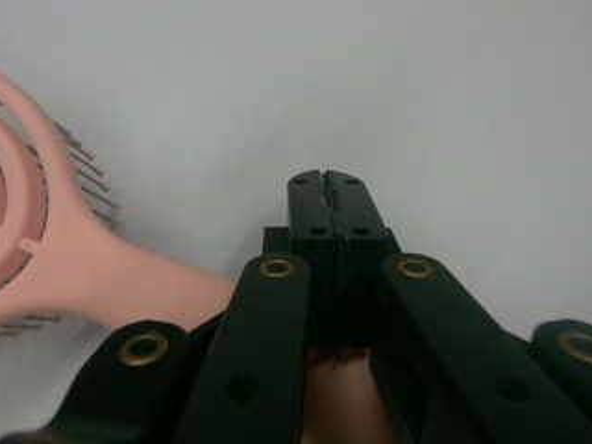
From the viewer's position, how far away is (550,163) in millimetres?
129

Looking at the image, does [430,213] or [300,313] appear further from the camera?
[430,213]

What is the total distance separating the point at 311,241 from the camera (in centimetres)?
8.1

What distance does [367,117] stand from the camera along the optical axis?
0.457ft

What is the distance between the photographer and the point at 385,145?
0.442 ft

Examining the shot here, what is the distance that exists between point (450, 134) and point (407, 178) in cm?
2.3

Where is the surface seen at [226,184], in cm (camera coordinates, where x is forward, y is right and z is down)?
(13.3, -2.3, -1.3)

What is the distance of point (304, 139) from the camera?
0.451 ft

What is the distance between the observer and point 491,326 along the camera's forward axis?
6.1cm

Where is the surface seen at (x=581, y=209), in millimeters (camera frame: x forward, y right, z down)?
(122, 88, -4)

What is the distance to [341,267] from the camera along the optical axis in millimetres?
81

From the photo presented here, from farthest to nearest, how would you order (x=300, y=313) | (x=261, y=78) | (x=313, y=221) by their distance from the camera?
(x=261, y=78)
(x=313, y=221)
(x=300, y=313)

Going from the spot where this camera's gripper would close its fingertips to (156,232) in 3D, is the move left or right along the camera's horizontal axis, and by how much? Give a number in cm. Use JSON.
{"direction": "left", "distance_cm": 5.5}

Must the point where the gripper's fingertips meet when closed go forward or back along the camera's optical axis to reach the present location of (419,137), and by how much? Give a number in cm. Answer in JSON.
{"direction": "forward", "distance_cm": 2.3}

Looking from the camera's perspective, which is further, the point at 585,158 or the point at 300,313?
the point at 585,158

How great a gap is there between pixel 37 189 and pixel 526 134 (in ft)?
0.474

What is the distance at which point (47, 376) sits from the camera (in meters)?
0.114

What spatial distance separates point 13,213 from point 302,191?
2.80 inches

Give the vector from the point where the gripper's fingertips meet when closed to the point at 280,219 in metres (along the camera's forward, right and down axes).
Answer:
(0.015, -0.015, -0.007)

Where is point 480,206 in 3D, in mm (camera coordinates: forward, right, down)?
(125, 57, -5)

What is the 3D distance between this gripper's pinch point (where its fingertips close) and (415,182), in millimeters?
38

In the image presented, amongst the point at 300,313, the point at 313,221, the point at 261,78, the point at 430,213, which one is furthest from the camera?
the point at 261,78

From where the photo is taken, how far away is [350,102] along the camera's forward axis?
142 millimetres

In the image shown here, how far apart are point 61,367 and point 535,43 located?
19.2 centimetres

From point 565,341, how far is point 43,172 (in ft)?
0.361

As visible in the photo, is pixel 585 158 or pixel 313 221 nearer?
pixel 313 221

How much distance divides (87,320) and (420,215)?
106mm
